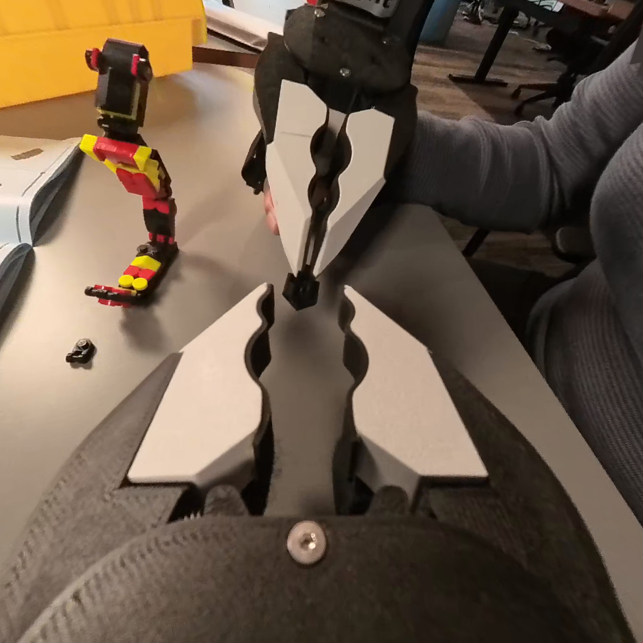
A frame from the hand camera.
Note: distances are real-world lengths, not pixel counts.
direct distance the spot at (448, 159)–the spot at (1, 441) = 352 mm.
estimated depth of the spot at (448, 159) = 289 mm.
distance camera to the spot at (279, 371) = 183 mm.
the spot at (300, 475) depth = 153 mm.
